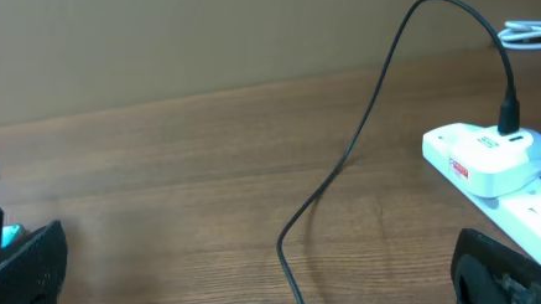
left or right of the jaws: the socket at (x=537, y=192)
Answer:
Should be right.
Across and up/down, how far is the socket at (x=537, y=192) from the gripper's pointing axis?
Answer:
The gripper should go 8.0 in to the right and 4.4 in down.
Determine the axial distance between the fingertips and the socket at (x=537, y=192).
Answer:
6.6 in.
